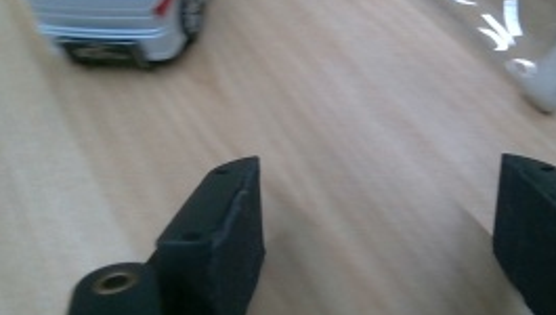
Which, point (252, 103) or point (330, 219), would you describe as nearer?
point (330, 219)

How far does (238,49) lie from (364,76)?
41 mm

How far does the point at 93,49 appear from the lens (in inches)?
5.59

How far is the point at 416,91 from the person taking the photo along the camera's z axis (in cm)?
13.0

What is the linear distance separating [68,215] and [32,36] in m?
0.070

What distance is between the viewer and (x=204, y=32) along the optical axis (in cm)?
15.3

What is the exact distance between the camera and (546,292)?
68 mm

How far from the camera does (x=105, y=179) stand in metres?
0.128

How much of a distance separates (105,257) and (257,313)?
40 mm

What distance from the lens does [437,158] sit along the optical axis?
11.8 centimetres

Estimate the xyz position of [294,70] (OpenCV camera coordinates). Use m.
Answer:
(0.006, -0.027, 0.140)

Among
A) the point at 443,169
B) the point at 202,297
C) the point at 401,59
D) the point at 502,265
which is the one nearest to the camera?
the point at 202,297

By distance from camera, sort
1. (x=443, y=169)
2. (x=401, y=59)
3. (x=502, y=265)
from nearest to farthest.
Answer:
(x=502, y=265) < (x=443, y=169) < (x=401, y=59)

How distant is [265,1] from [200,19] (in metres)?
0.023

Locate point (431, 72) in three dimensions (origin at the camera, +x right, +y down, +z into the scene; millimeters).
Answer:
(46, -26, 133)

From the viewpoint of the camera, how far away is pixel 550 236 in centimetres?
6.7

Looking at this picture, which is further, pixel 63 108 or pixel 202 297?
pixel 63 108

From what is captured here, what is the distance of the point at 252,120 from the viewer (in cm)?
13.2

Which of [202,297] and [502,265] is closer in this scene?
[202,297]

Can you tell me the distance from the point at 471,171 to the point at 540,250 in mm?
46

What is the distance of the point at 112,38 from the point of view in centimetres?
13.5

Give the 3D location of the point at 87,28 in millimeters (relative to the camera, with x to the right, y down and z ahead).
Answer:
(-53, -36, 136)

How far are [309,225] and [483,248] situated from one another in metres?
0.043
